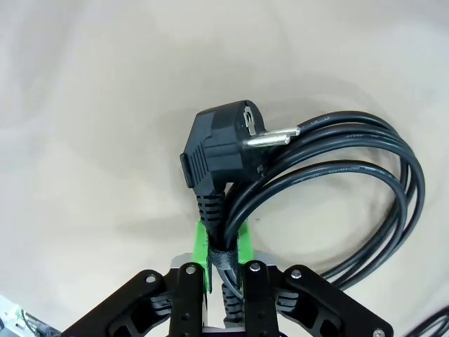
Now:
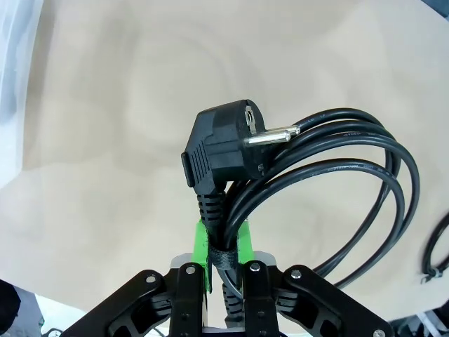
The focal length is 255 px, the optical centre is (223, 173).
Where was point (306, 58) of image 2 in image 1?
[395, 73]
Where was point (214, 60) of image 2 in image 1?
[240, 11]
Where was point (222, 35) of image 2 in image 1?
out of view
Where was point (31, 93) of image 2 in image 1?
out of view
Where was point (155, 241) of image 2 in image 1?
[75, 266]
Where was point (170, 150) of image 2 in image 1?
[113, 151]
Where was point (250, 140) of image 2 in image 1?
moved
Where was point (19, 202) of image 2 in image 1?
out of view
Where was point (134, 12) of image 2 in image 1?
out of view
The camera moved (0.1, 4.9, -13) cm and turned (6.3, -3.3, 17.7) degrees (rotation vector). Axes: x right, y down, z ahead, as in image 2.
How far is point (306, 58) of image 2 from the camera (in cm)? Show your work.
In image 1: (395, 73)
Lens distortion: too large to triangulate
Depth ~ 26.1 cm
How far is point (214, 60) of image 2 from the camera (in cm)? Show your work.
In image 1: (240, 11)
Lens distortion: too large to triangulate
Depth ~ 25.7 cm
